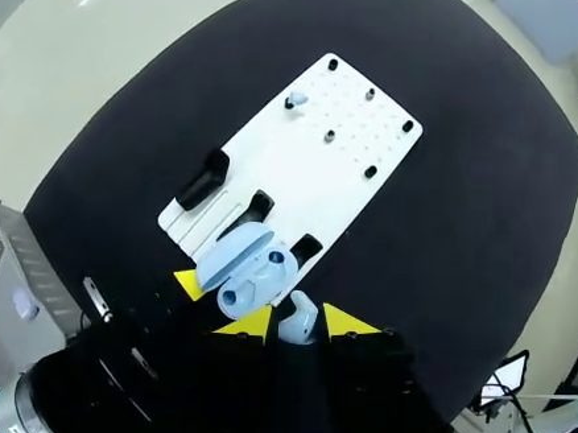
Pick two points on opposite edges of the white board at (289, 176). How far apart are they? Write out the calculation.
Actual size ≈ 15.8 cm
Edge pixels: (241, 131), (346, 229)
Apparent size = √((346 - 241)² + (229 - 131)²) = 144 px
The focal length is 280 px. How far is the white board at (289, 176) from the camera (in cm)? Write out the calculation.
Distance from the camera = focal length · actual size / apparent size = 280 · 15.8 / 144 = 30.7 cm
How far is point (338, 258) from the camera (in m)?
0.289
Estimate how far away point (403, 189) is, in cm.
30.8
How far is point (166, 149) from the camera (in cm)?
29.0
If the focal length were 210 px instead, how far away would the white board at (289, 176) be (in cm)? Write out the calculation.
Distance from the camera = focal length · actual size / apparent size = 210 · 15.8 / 144 = 23.0 cm
